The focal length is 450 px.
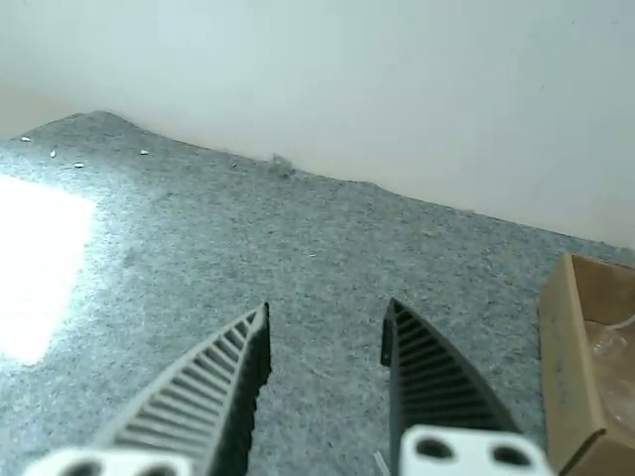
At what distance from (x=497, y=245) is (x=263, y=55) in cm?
32.3

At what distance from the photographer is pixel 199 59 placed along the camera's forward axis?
1.673 feet

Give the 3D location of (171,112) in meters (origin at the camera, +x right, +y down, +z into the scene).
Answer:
(-0.174, -0.156, 0.565)

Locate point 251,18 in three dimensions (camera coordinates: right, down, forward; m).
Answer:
(-0.061, -0.225, 0.466)

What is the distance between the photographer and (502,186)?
525 mm

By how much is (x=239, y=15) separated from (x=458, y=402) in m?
0.467

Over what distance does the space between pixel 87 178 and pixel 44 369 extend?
0.221m

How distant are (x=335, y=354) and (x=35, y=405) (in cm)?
20.3

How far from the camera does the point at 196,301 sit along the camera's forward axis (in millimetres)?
367

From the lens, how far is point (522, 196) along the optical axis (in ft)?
1.728

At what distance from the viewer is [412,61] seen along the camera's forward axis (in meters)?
0.456

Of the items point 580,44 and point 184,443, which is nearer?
point 184,443

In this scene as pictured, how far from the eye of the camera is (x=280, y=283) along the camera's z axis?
394 mm

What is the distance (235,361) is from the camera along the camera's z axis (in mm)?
99

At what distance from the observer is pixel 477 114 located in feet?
1.562

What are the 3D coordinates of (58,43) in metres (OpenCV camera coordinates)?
(-0.299, -0.230, 0.536)

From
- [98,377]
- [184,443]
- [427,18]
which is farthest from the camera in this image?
[427,18]

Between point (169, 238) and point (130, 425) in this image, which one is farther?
point (169, 238)

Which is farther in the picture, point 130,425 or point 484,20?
point 484,20

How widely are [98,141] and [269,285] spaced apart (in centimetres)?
27.9

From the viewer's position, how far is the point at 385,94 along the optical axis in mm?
485

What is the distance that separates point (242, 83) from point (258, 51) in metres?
0.044

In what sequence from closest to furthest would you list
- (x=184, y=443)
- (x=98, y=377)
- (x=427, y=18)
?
(x=184, y=443)
(x=98, y=377)
(x=427, y=18)
